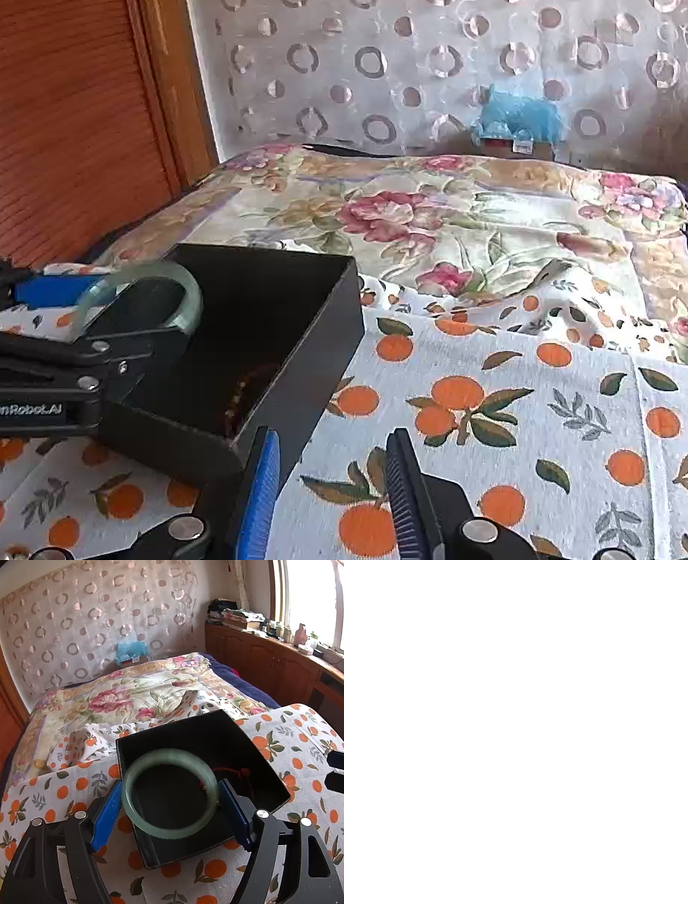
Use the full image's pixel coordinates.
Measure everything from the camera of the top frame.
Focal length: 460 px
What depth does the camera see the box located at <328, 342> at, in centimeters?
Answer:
21.8 cm
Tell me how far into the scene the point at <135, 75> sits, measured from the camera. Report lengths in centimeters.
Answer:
112.2 cm
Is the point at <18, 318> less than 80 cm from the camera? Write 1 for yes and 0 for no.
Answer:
1
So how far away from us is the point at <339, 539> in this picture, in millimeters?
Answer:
169 mm
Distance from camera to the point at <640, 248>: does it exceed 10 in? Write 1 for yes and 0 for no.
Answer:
1
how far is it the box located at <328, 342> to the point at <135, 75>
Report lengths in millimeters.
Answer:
1246 mm
